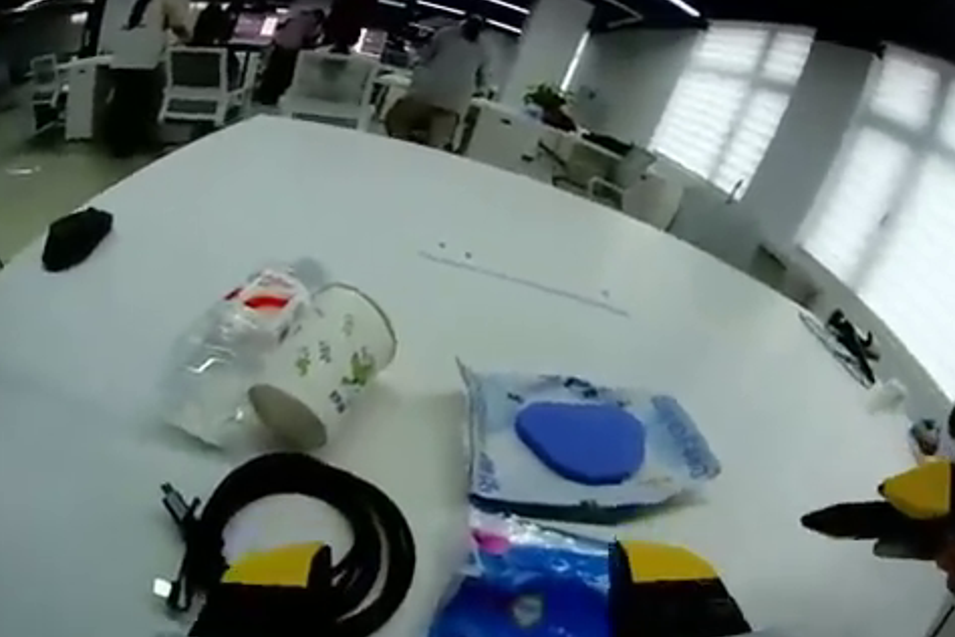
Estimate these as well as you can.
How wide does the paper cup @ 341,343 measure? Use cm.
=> 5.1
